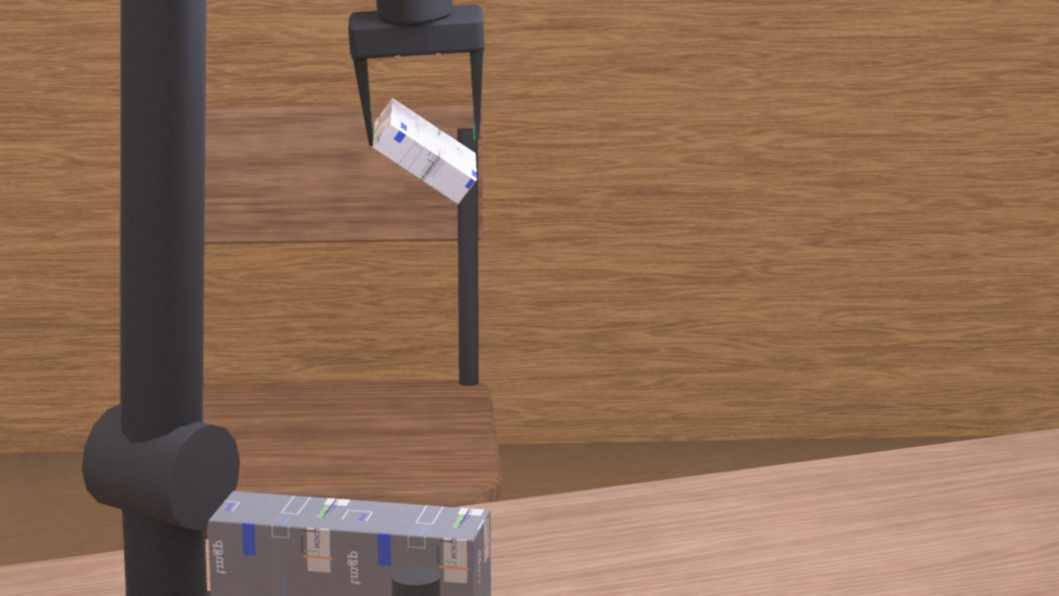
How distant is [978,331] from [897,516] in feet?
7.939

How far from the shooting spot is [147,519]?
78.58 inches

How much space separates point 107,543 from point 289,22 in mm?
933

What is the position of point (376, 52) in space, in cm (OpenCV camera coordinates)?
(-12.7, -20.3, 217.3)

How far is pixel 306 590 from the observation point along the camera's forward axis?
1870mm

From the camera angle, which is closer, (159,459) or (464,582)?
(464,582)

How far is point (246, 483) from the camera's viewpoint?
3.256m

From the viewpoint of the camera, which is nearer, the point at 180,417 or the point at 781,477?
the point at 180,417

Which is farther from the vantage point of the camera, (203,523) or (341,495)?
(341,495)

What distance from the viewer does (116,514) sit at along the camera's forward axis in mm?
4392

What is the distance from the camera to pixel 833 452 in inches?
184.33

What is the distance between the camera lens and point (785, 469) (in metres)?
2.451

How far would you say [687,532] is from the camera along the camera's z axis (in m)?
2.302

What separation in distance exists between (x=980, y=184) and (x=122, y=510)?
285.8cm

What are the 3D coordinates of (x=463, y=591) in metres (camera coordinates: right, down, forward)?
(-0.046, 0.206, 1.847)

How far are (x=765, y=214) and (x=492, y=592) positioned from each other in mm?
2517

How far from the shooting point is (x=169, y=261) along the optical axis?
194.5 centimetres
